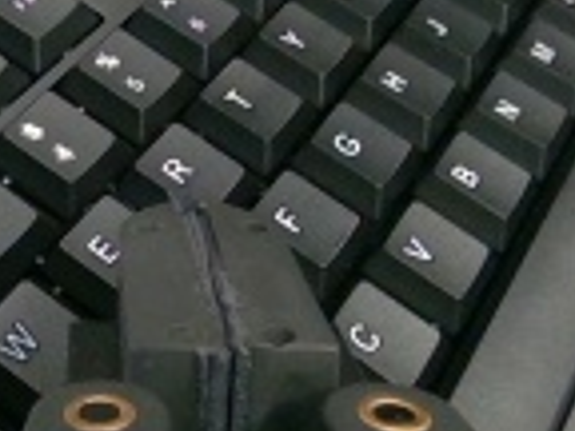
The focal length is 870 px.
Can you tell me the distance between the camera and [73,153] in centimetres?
13.1

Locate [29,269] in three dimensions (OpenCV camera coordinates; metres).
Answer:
(-0.038, 0.008, 0.123)

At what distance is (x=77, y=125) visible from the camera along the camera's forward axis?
134 millimetres

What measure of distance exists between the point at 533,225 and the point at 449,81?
0.029 meters

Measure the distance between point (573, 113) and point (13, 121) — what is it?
0.340 feet

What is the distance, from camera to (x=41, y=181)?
0.423ft

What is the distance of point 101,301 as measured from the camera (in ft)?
0.401

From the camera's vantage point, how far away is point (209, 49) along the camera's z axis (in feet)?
0.498

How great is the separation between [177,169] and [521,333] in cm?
5.8

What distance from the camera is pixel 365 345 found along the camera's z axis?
0.131 metres

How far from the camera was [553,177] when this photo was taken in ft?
0.547

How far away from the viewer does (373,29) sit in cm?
16.9

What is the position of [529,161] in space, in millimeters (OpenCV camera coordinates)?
(41, -9, 164)

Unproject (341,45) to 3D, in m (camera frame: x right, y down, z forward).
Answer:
(0.009, -0.031, 0.162)

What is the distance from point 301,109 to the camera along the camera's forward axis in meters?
0.151
